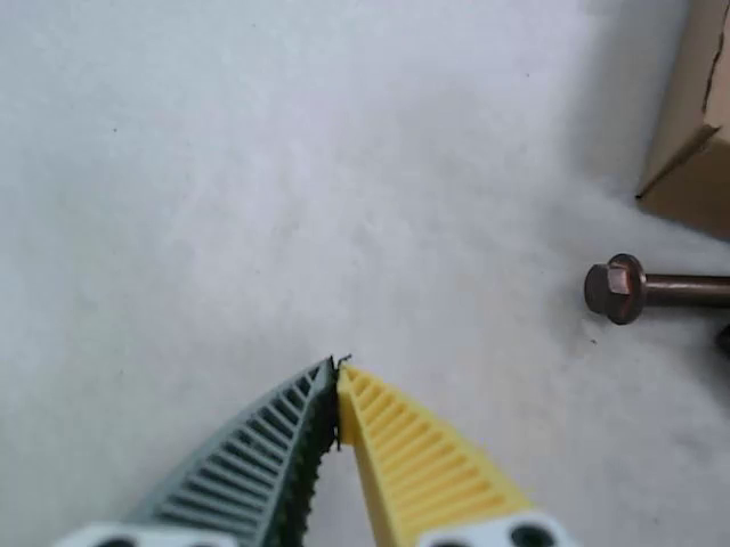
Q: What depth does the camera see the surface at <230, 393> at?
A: around 5.9 inches
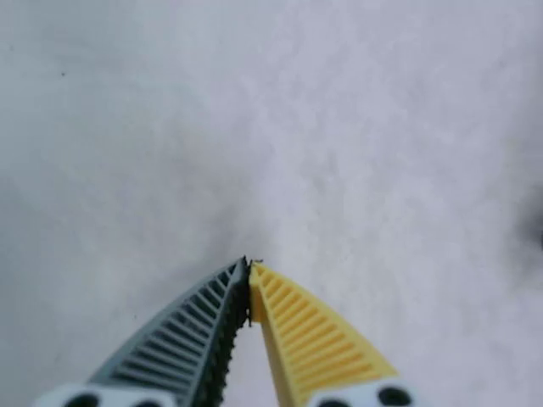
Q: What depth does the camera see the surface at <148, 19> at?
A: around 5.3 inches
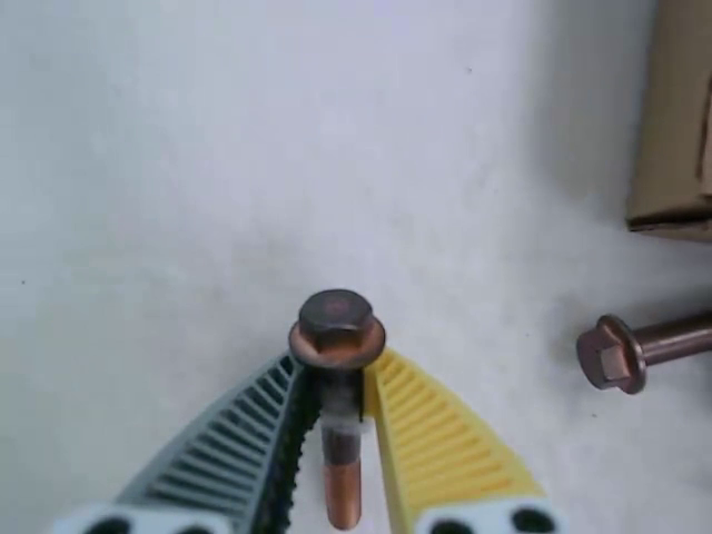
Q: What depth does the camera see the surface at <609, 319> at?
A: around 5.5 inches
